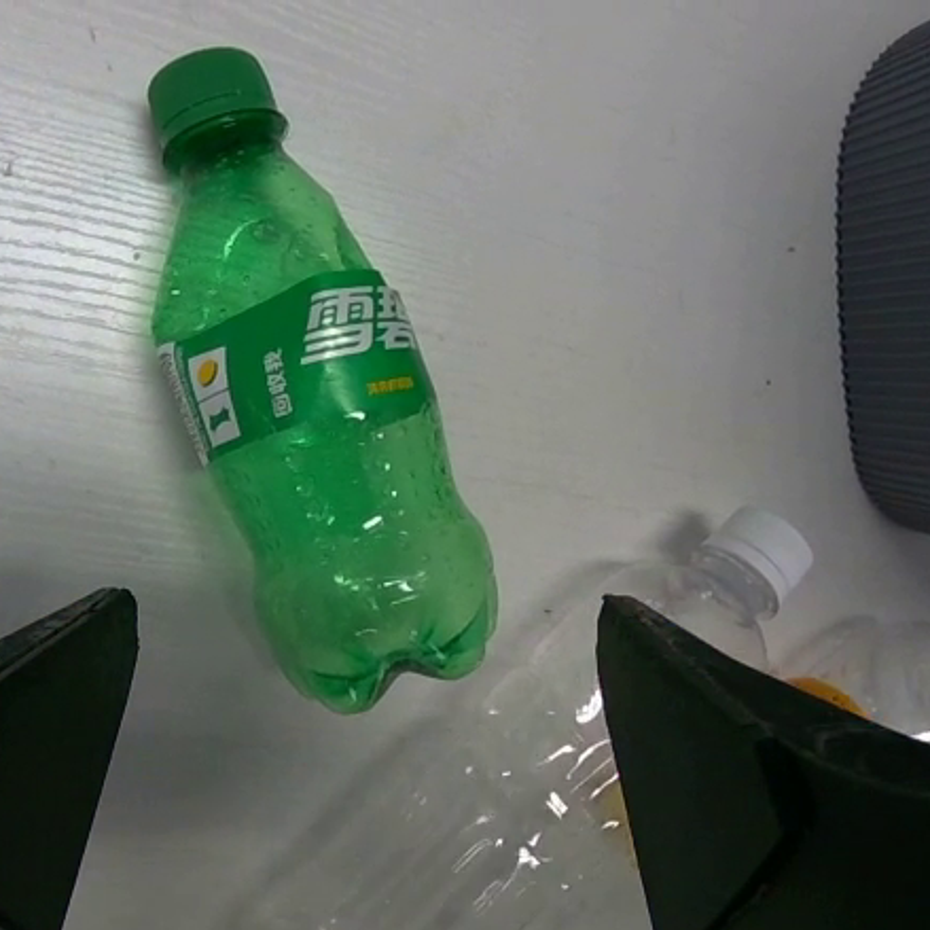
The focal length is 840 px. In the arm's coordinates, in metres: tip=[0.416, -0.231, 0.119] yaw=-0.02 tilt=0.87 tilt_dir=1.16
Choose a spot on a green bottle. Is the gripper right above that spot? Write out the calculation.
Green bottle: pixel (284, 337)
Going straight down, the gripper lands at: (285, 568)
Offset right in the picture ≈ -0.001 m
Offset up in the picture ≈ 0.052 m
Picture right, in the arm's axes = (cos(yaw), sin(yaw)) = (cos(-0.02), sin(-0.02)) = (1.000, -0.020)
Picture up, in the arm's axes = (-sin(yaw), cos(yaw)) = (0.020, 1.000)
Move = offset right · picture right + offset up · picture up = -0.001 · (1.000, -0.020) + 0.052 · (0.020, 1.000) = (0.000, 0.052) m
Target = tip + move = (0.416, -0.231) + (0.000, 0.052) = (0.416, -0.179) m
Distance to move = √(0.000² + 0.052²) = 0.052 m
Lined up (within 0.02 m)? 0.052 ≥ 0.02, so no
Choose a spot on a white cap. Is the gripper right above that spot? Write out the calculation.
White cap: pixel (759, 539)
Going straight down, the gripper lands at: (285, 568)
Offset right in the picture ≈ 0.157 m
Offset up in the picture ≈ -0.001 m
Picture right, in the arm's axes = (cos(yaw), sin(yaw)) = (cos(-0.02), sin(-0.02)) = (1.000, -0.020)
Picture up, in the arm's axes = (-sin(yaw), cos(yaw)) = (0.020, 1.000)
Move = offset right · picture right + offset up · picture up = 0.157 · (1.000, -0.020) + (-0.001) · (0.020, 1.000) = (0.157, -0.004) m
Target = tip + move = (0.416, -0.231) + (0.157, -0.004) = (0.573, -0.235) m
Distance to move = √(0.157² + (-0.004)²) = 0.157 m
Lined up (within 0.02 m)? 0.157 ≥ 0.02, so no
